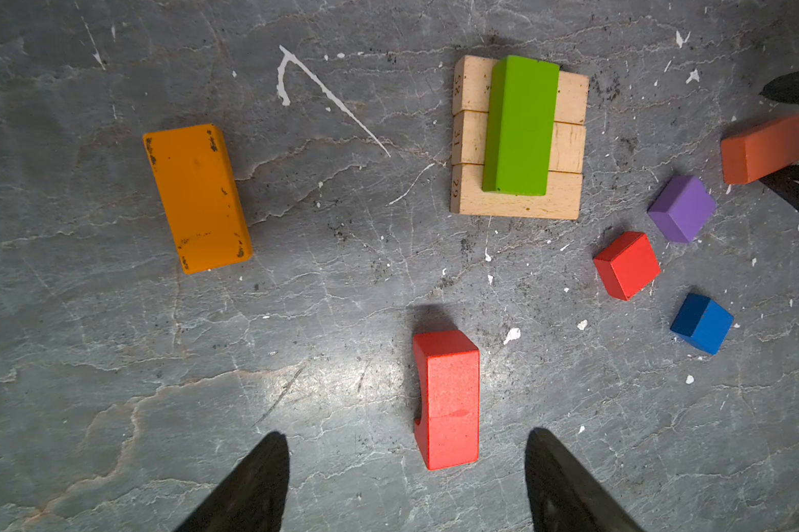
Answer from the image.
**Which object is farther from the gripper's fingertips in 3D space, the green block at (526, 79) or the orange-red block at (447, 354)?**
the green block

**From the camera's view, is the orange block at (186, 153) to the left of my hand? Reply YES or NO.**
YES

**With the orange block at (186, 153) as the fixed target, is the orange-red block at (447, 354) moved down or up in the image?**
up

